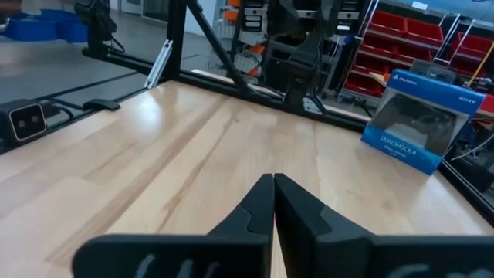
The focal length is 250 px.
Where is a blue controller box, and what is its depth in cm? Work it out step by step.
Location: (428, 107)
Endpoints: (400, 159), (439, 81)
Apparent span = sqrt((439 - 400)^2 + (159 - 81)^2) = 87 px
Real span: about 17.8 cm
Distance = focal length * real span / apparent span = 250 * 17.8 / 87 = 51.1 cm
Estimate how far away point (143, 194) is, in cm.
30.1
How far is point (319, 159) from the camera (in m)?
0.48
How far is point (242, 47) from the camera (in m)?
2.59
